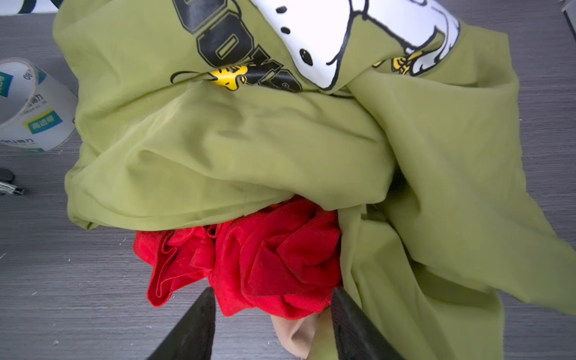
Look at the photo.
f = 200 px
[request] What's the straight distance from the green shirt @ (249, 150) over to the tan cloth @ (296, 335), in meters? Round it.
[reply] about 0.13 m
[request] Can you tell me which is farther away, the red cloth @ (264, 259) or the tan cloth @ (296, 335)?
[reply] the tan cloth
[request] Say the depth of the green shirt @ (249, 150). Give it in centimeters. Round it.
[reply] about 13 cm
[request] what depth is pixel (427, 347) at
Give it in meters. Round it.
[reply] about 0.09 m
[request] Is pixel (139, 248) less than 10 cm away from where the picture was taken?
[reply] no
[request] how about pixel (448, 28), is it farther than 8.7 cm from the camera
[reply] yes
